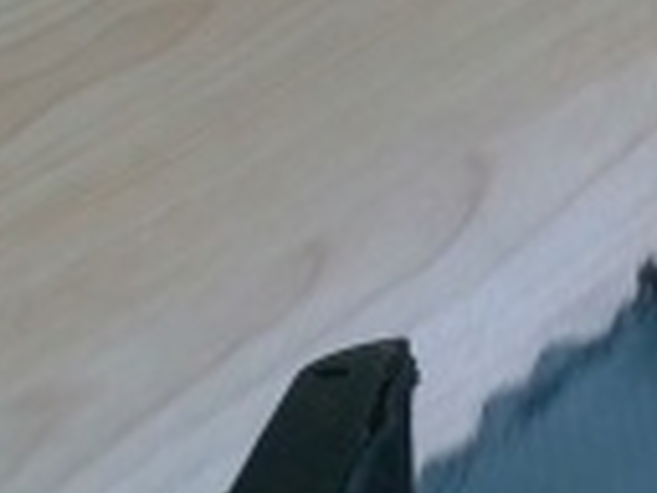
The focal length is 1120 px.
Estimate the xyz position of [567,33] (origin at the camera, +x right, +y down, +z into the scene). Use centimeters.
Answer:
(4.7, -4.1, 21.7)

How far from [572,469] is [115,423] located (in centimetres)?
7.1

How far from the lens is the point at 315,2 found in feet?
0.732

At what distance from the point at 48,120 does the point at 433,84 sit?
2.70 inches

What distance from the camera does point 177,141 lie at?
0.206m

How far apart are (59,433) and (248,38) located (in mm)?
84

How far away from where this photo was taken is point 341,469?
82mm

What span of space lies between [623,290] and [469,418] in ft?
0.118

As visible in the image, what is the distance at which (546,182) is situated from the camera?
198 mm

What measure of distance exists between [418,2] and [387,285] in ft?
0.210

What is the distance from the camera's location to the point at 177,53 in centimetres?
21.7

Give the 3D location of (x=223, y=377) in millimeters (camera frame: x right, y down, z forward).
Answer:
(-16, 21, 181)

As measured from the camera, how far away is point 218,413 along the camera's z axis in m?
0.178

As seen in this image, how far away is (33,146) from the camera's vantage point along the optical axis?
207 mm

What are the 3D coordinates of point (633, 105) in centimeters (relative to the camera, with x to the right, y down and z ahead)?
(5.8, -2.7, 20.7)

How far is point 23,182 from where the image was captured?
0.203 metres

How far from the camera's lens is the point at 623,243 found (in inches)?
7.50
